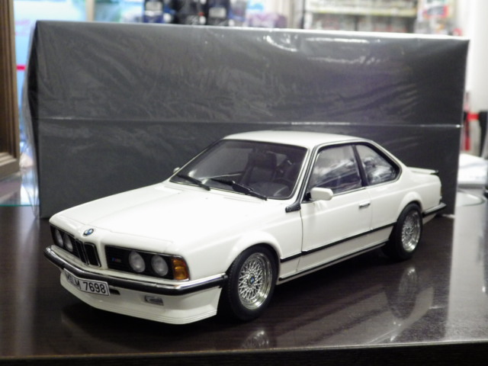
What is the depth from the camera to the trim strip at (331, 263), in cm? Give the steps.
Edges: (277, 282), (383, 245)
Physical span across the view ≈ 5.7 cm
Span in pixels = √((383 − 277)² + (282 − 245)²) = 112 px
Focal length ≈ 700 px
Depth = focal length × physical span / span in pixels = 700 × 5.7 / 112 = 35.6 cm
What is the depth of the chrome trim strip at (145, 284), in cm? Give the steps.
Edges: (45, 257), (222, 285)
Physical span across the view ≈ 7.6 cm
Span in pixels = √((222 − 45)² + (285 − 257)²) = 179 px
Depth = focal length × physical span / span in pixels = 700 × 7.6 / 179 = 29.7 cm
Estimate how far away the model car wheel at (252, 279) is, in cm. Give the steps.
Edges: (261, 245), (238, 321)
Physical span across the view ≈ 3.5 cm
Span in pixels = √((261 − 238)² + (321 − 245)²) = 79 px
Depth = focal length × physical span / span in pixels = 700 × 3.5 / 79 = 31.0 cm
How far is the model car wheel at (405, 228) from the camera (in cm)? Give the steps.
Edges: (419, 206), (391, 259)
Physical span across the view ≈ 3.6 cm
Span in pixels = √((419 − 391)² + (259 − 206)²) = 60 px
Depth = focal length × physical span / span in pixels = 700 × 3.6 / 60 = 42.0 cm
